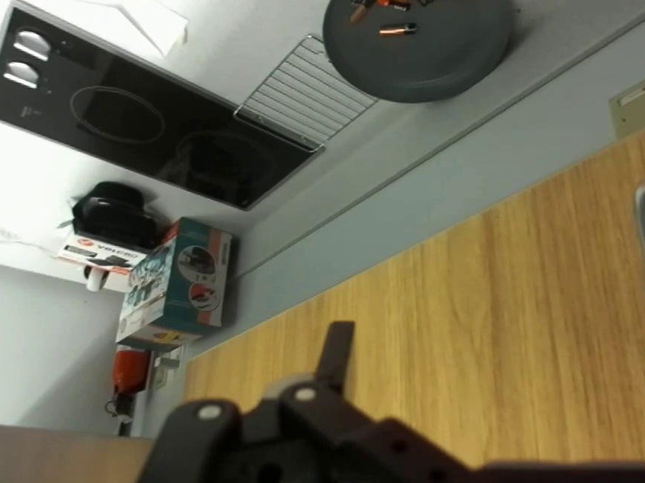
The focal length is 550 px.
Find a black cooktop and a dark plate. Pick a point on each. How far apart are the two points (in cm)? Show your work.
Black cooktop: pixel (75, 92), depth ≈ 88.0 cm
Dark plate: pixel (417, 68), depth ≈ 81.6 cm
Gap across the image ≈ 54.7 cm
Depth gap = 88.0 − 81.6 = 6.4 cm
Distance = √(gap across the image² + depth gap²) = √(54.7² + 6.4²) = 55.1 cm
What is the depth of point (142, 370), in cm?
158.9
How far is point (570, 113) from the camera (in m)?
0.70
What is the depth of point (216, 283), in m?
1.27
